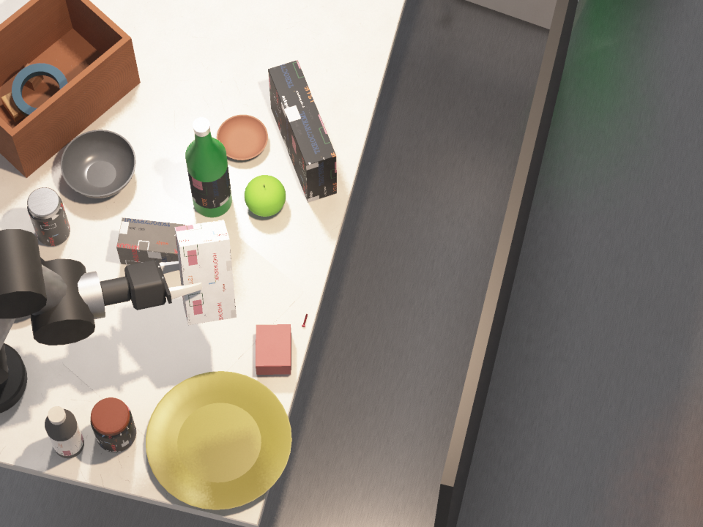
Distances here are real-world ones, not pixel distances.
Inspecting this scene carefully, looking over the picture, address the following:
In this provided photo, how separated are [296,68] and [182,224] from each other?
0.37 meters

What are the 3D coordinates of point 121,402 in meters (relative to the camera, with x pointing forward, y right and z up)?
(3.270, -0.408, -0.246)

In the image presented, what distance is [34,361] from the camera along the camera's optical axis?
3.41 m

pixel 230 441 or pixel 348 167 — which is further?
pixel 348 167

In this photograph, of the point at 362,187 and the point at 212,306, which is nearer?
the point at 212,306

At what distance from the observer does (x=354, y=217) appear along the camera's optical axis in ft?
15.01

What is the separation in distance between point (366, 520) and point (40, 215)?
4.125ft

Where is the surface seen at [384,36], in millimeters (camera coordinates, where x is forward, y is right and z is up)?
(3702, 67, 457)

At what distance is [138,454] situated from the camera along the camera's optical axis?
3337mm

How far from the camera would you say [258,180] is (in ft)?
11.45

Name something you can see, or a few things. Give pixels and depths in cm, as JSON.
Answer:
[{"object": "plate", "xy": [218, 440], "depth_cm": 334.4}, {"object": "bowl", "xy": [242, 137], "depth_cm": 360.2}]

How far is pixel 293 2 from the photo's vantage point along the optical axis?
12.253 ft

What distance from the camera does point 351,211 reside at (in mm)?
4583

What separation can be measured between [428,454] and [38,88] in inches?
51.71

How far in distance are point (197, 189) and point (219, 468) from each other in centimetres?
52.3

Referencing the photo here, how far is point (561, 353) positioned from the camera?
174.27 inches

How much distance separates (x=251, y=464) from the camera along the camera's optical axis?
3.33 m

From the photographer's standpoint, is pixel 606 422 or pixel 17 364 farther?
pixel 606 422
